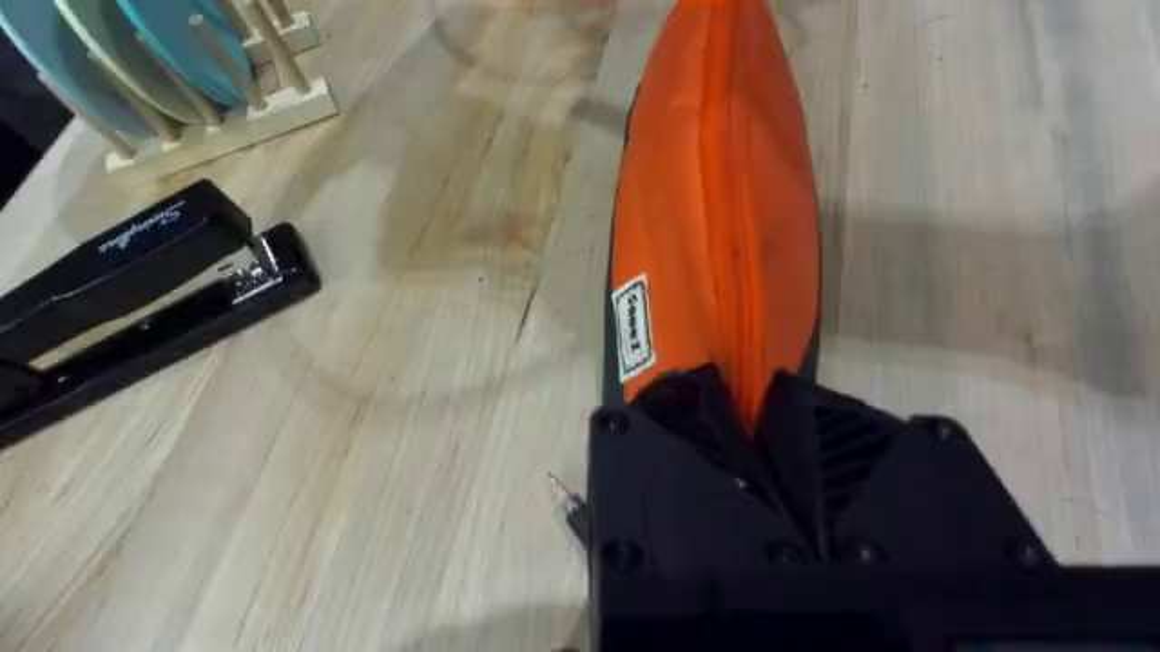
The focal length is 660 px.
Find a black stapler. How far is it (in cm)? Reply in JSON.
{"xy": [174, 241], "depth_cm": 26.9}
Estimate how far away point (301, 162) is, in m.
0.366
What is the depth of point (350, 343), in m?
0.306
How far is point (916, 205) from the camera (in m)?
0.306
